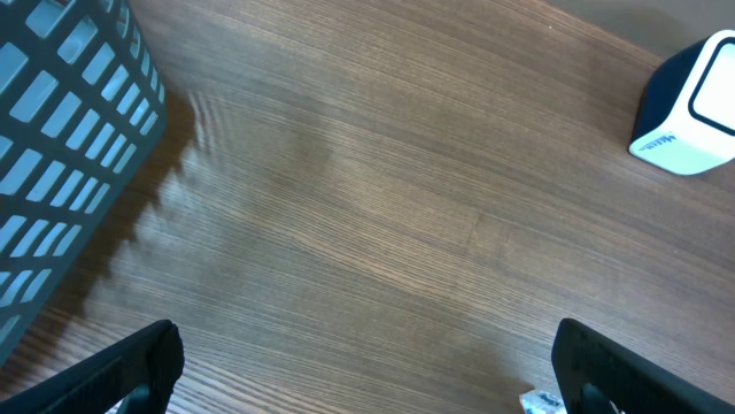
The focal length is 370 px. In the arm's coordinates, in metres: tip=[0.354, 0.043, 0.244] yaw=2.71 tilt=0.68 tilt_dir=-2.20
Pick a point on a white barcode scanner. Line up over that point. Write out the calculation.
White barcode scanner: at (685, 122)
Spot straight below the gripper: (323, 300)
Gap right in the picture ≈ 0.352 m
Gap up in the picture ≈ 0.177 m
Picture right, in the arm's axes = (cos(yaw), sin(yaw)) = (cos(2.71), sin(2.71)) = (-0.908, 0.418)
Picture up, in the arm's axes = (-sin(yaw), cos(yaw)) = (-0.418, -0.908)
Move = gap right × picture right + gap up × picture up = 0.352 × (-0.908, 0.418) + 0.177 × (-0.418, -0.908) = (-0.394, -0.014) m
Goal = tip + move = (0.354, 0.043) + (-0.394, -0.014) = (-0.040, 0.029) m
Distance to move = √((-0.394)² + (-0.014)²) = 0.394 m
Lined up already (within 0.02 m)? 0.394 ≥ 0.02, so no
